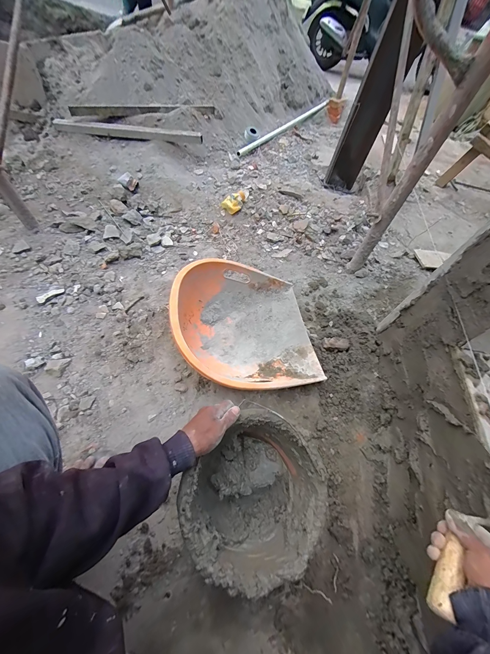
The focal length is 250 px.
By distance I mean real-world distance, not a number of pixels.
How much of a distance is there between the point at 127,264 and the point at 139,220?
24.4 centimetres

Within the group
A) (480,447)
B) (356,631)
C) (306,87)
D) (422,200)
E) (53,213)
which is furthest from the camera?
(306,87)

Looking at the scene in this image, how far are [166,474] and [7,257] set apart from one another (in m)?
0.970

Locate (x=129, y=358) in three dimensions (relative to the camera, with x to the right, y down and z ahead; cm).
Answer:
(-31.4, 8.5, 69.1)

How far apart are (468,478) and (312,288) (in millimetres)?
641

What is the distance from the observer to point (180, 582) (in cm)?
47.4

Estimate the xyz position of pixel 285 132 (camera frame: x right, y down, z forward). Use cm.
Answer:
(25.6, -122.9, 160.5)

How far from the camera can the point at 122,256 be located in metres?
0.900

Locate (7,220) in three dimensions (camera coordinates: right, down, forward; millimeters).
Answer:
(-910, -408, 973)

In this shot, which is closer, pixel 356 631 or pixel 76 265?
pixel 356 631

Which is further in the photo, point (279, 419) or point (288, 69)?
point (288, 69)

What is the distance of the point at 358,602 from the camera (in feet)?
1.614

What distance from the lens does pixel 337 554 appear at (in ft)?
1.704

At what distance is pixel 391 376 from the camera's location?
70.1cm

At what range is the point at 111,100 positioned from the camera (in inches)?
45.92

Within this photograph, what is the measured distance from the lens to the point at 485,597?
0.277m

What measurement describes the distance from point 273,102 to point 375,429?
6.743ft

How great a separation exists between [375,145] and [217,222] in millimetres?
957

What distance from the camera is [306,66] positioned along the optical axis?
6.182 feet

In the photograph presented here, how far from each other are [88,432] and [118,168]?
115.1 cm

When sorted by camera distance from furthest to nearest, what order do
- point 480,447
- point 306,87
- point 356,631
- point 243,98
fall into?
point 306,87 > point 243,98 > point 356,631 > point 480,447

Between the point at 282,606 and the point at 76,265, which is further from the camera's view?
the point at 76,265

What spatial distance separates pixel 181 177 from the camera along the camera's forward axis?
1.136m
